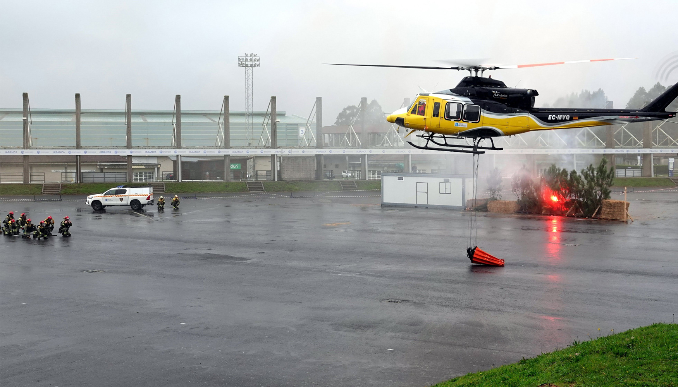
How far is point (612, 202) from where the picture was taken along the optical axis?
1254 inches

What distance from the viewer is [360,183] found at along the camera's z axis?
66188mm

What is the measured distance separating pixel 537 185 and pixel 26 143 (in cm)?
5644

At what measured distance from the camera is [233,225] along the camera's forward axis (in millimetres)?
30188

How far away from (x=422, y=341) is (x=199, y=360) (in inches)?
177

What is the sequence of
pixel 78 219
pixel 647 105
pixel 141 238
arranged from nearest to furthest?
pixel 647 105 < pixel 141 238 < pixel 78 219

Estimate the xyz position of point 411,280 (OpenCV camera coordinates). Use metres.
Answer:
(2.28, 2.74, 16.39)

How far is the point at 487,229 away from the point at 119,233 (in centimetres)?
1948

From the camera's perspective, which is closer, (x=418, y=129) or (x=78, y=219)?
(x=418, y=129)

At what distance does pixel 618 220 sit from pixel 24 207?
4263cm

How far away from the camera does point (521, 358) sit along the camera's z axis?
9.74 metres

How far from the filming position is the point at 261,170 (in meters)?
79.4

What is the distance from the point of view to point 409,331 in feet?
37.9

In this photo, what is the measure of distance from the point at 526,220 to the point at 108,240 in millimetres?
23918

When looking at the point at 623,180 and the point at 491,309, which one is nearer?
the point at 491,309

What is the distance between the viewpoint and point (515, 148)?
61688 millimetres

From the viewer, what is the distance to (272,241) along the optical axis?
80.2ft

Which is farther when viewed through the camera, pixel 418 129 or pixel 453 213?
pixel 453 213

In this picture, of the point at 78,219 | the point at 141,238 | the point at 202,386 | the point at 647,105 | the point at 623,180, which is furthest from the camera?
the point at 623,180

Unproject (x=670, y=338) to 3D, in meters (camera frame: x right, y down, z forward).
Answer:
(5.36, 2.34, 8.47)

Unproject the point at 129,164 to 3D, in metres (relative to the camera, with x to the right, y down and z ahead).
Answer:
(-25.05, -3.50, 62.56)

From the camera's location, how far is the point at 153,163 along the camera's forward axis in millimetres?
71750

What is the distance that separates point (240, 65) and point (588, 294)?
66.8 meters
